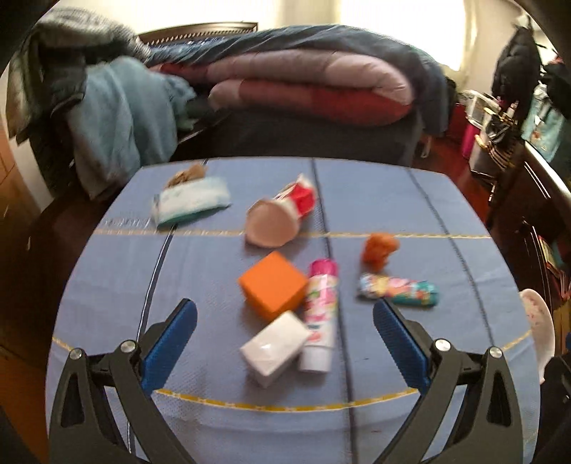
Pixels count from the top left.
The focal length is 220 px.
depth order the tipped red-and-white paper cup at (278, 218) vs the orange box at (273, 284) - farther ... the tipped red-and-white paper cup
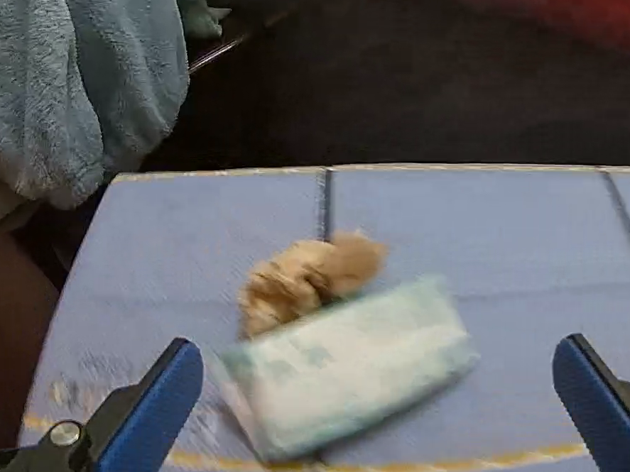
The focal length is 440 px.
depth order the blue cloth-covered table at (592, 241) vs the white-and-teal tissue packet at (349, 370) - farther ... the blue cloth-covered table
